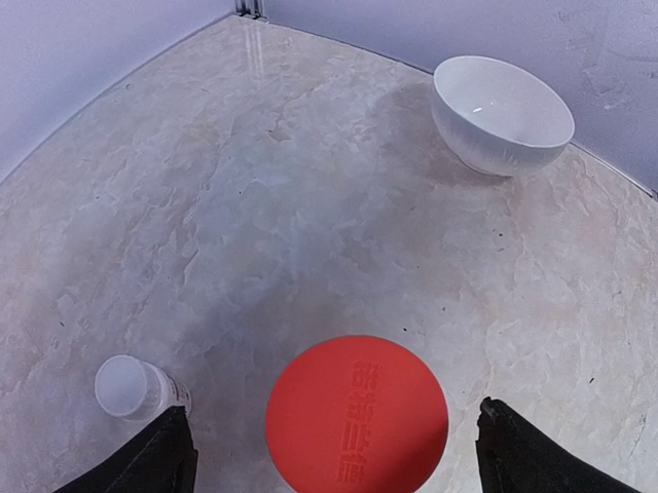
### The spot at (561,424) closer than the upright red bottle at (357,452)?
No.

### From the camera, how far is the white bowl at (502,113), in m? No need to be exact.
0.28 meters.

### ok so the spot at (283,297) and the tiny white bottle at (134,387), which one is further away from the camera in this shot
The spot at (283,297).

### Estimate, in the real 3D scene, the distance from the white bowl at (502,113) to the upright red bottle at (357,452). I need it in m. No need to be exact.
0.29 meters.

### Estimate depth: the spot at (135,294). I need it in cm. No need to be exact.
22 centimeters.

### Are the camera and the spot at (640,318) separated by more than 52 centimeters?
No.

